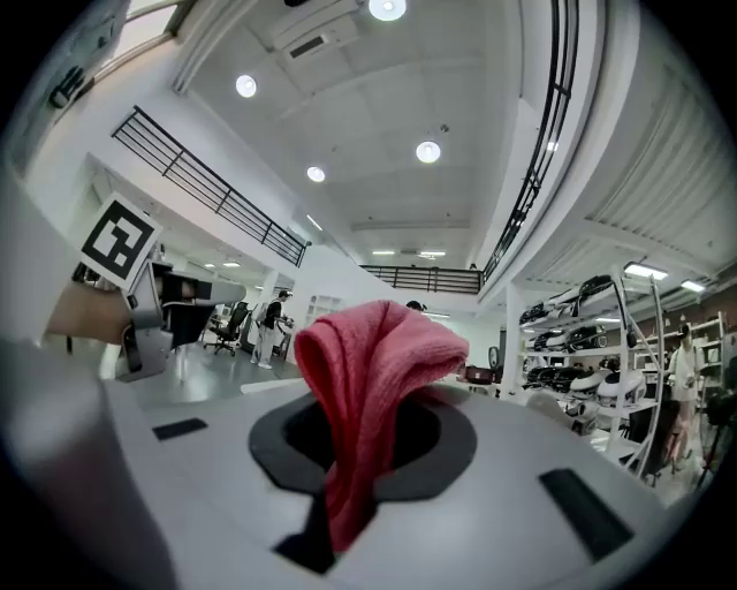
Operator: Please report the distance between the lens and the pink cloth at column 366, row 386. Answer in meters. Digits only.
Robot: 0.07
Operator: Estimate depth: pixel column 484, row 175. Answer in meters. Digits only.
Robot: 3.76
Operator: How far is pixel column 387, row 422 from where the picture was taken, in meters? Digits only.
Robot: 0.07
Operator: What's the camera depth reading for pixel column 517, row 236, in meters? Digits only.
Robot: 2.16
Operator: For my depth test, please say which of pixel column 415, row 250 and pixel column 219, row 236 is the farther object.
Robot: pixel column 415, row 250
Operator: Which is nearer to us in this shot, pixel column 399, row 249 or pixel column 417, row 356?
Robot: pixel column 417, row 356
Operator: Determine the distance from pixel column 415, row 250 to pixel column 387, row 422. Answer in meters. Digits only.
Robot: 7.43
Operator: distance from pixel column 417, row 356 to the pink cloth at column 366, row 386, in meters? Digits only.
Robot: 0.03
